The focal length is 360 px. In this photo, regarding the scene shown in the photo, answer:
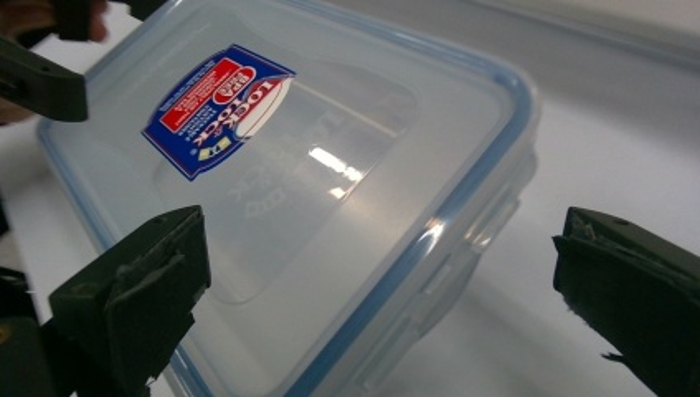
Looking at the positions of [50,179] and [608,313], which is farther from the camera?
[50,179]

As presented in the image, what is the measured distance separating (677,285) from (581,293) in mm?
20

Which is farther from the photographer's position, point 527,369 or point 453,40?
point 453,40

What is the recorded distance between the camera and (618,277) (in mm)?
71

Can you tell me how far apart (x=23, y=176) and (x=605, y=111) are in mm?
389

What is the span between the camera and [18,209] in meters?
0.263

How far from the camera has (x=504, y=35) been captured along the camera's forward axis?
7.57 inches

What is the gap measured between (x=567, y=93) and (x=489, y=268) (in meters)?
0.091

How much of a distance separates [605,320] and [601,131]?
0.107 metres

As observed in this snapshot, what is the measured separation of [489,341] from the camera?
0.430ft

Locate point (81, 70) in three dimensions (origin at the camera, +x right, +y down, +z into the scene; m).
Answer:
(-0.258, -0.123, 0.343)

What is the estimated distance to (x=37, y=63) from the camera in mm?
142

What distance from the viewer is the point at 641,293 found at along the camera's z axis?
0.220 feet

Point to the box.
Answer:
[331,189]

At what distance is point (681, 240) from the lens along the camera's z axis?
125mm

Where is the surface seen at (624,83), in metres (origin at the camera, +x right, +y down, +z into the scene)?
(0.122, -0.051, 0.157)

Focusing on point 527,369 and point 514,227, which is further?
point 514,227

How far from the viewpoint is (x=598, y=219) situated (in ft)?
0.264
